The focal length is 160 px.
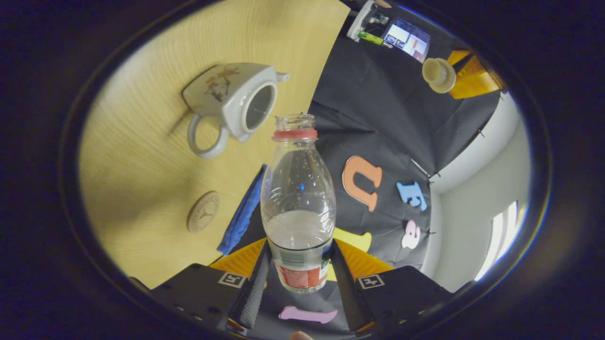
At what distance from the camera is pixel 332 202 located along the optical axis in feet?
0.38

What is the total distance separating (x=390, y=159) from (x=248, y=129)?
4.242ft

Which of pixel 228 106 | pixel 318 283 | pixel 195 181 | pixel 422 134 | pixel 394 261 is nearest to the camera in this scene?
pixel 228 106

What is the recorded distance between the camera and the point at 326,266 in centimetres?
12.8

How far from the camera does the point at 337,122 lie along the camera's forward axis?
1.10 meters

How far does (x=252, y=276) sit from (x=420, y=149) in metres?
1.63

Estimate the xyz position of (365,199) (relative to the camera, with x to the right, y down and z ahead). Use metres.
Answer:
(0.398, 0.189, 0.910)

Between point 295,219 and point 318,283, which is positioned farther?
point 318,283

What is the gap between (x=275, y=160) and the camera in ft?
0.36

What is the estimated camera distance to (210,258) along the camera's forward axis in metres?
0.42

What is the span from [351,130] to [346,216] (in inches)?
29.32

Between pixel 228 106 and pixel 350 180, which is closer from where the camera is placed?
pixel 228 106

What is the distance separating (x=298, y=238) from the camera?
0.349 ft

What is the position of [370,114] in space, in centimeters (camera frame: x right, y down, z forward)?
(52.8, -52.6, 104.3)

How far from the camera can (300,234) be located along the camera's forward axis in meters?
0.11

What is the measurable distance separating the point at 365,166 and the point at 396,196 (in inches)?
15.45

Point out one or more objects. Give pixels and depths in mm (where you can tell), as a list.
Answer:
- lid [438, 74]
- coaster [203, 217]: 288 mm
- blue cloth [243, 212]
- water bottle [298, 203]
- teapot [231, 101]: 96 mm
- table [142, 189]

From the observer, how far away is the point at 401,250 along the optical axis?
2.645ft
